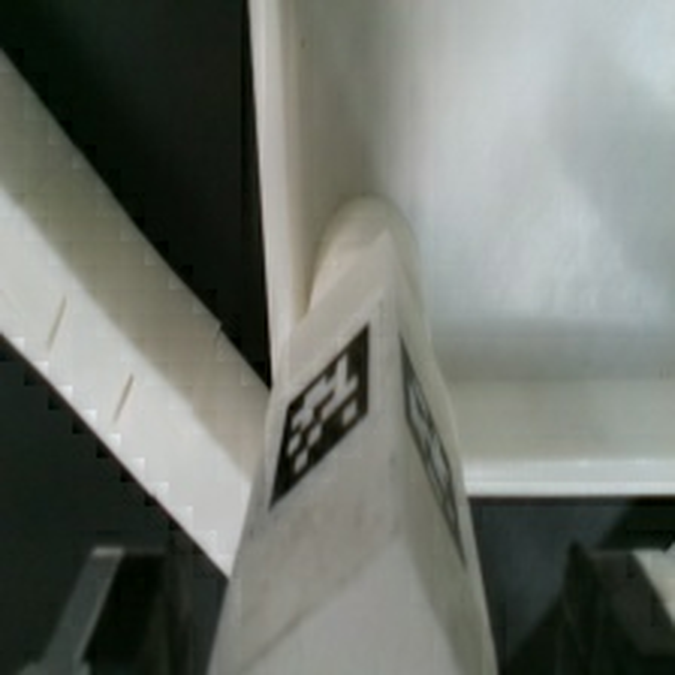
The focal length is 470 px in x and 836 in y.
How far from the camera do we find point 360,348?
0.287 ft

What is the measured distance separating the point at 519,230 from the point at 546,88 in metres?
0.023

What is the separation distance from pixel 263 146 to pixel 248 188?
0.109 ft

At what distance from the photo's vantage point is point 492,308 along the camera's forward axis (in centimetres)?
14.8

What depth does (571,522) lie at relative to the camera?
0.170 metres

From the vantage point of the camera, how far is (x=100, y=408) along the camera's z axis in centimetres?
13.2

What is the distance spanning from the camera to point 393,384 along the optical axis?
7.3 centimetres

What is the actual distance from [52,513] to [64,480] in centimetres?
1.1

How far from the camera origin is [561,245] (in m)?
0.143

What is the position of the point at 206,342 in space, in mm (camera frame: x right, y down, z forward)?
(-42, 2, 148)

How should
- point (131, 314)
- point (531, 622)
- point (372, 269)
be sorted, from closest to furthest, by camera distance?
point (372, 269)
point (131, 314)
point (531, 622)

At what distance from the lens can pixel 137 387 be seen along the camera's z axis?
0.130 meters

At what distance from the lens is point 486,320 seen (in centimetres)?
14.9

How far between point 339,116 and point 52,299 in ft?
0.265

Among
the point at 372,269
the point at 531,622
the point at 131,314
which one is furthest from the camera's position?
the point at 531,622

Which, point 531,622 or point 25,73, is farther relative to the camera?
point 531,622

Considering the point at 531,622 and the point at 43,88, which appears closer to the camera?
the point at 43,88

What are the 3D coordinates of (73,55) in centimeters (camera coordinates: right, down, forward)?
(-7.6, -4.4, 13.6)

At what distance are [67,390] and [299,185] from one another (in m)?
0.071

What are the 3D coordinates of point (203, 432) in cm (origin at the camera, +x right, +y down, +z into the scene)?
(-3.9, 1.6, 13.4)

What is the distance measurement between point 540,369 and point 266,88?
0.327ft

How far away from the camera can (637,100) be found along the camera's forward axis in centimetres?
13.1

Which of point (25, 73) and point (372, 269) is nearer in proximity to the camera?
point (372, 269)
